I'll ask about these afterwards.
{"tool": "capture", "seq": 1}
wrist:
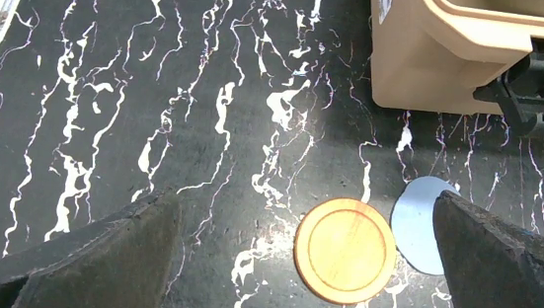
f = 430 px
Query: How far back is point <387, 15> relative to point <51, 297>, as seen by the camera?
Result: 0.290 metres
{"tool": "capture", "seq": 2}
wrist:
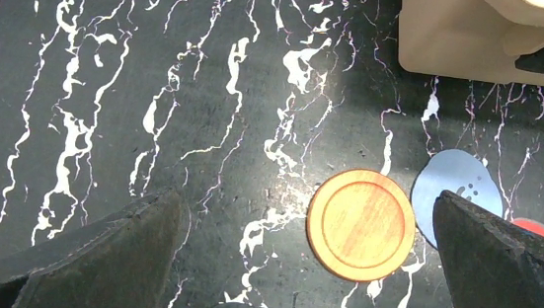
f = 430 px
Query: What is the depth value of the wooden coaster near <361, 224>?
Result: 0.342 metres
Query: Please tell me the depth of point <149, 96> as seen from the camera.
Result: 0.357 metres
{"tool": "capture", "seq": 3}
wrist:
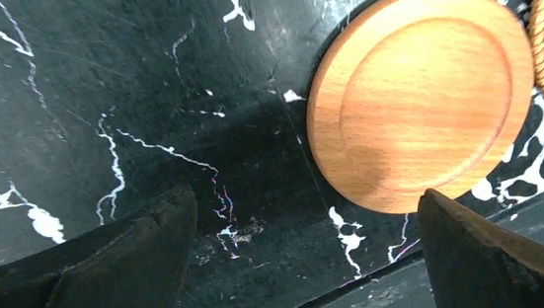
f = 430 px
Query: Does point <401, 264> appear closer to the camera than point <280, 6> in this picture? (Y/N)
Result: N
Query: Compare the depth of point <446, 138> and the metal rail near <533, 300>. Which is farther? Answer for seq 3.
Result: Point <446, 138>
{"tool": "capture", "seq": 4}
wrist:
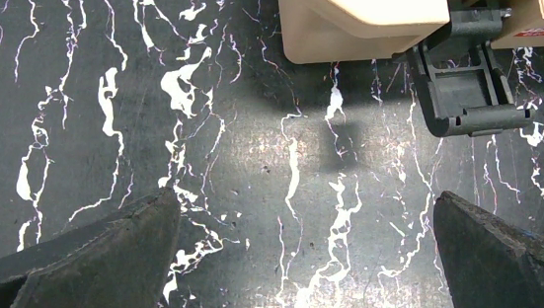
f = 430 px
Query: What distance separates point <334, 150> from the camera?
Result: 0.350 metres
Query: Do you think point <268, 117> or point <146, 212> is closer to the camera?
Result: Point <146, 212>
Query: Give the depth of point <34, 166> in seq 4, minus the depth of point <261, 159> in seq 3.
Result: 0.168 metres
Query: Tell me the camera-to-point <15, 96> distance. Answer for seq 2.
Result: 0.349 metres
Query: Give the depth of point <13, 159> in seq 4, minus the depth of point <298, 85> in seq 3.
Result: 0.178 metres
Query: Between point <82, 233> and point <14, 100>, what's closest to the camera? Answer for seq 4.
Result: Point <82, 233>
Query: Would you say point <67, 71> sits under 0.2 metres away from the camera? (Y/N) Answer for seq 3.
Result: Y
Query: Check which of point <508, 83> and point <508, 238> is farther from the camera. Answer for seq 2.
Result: Point <508, 83>
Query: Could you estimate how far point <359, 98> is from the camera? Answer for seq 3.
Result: 0.150 metres
